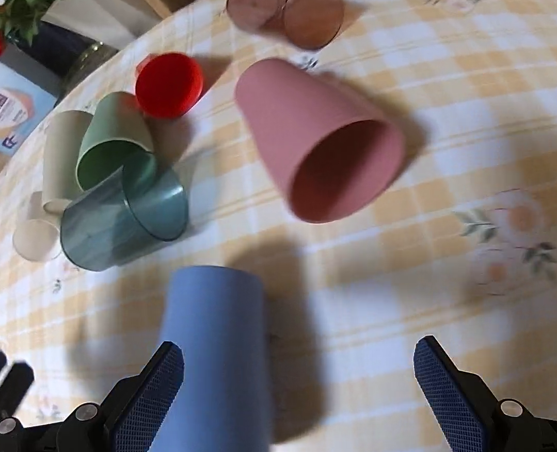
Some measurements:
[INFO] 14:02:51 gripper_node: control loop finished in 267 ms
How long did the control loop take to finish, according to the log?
The control loop finished in 267 ms.

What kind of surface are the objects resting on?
They are on a surface with a pale yellow and white checked pattern and some flowers.

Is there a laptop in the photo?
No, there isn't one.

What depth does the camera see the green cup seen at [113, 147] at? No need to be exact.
roughly 24cm

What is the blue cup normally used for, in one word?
Drinking

